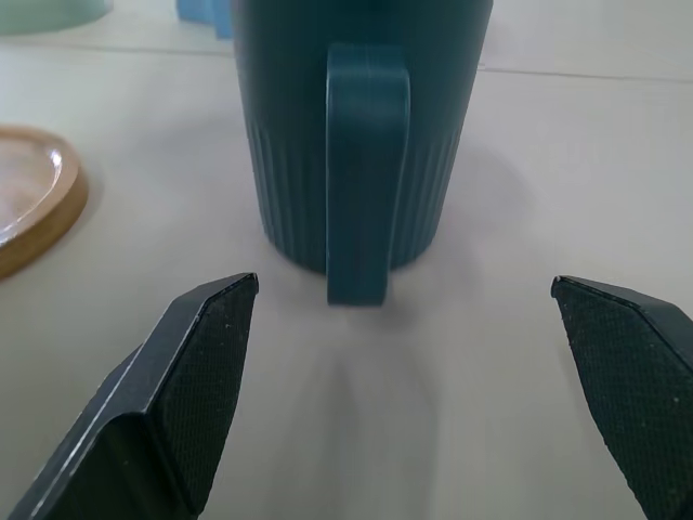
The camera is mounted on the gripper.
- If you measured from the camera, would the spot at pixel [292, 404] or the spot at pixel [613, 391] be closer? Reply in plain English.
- It's the spot at pixel [613, 391].
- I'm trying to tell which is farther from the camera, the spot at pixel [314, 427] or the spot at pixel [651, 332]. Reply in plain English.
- The spot at pixel [314, 427], it's more distant.
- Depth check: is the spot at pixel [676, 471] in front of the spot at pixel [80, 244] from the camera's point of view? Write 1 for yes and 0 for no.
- 1
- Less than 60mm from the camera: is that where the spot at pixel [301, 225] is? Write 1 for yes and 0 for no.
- 0
